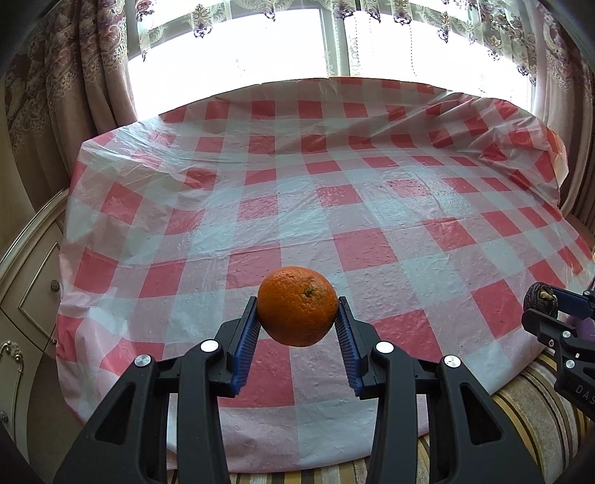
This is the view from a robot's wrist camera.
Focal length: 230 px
please estimate depth for the spot at pixel x=366, y=78
Answer: 18.2 inches
Range to the spot at pixel x=360, y=408?
Answer: 4.7 inches
In this picture, how far from the camera is the spot at pixel x=267, y=180?
Answer: 14.9 inches
Checking: how far is the spot at pixel x=374, y=263 from the spot at pixel x=267, y=180?
Answer: 9.6 inches
